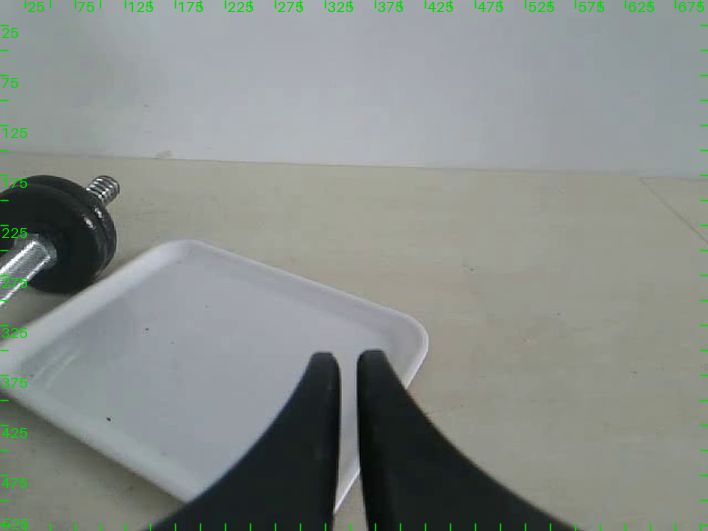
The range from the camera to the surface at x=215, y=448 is 316 mm.
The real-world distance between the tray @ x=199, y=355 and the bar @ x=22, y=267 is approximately 141 mm.
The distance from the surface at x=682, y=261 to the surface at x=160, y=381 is 458 mm.
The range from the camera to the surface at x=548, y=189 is 632 mm.
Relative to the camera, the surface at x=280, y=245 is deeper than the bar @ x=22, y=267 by 123 mm.
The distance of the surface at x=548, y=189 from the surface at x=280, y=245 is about 324 mm.
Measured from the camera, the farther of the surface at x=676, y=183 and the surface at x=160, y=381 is the surface at x=676, y=183.
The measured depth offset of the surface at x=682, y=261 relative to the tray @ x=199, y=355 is 125 mm.
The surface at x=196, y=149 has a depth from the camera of 671 mm.
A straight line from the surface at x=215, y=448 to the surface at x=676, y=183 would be 607 mm long.
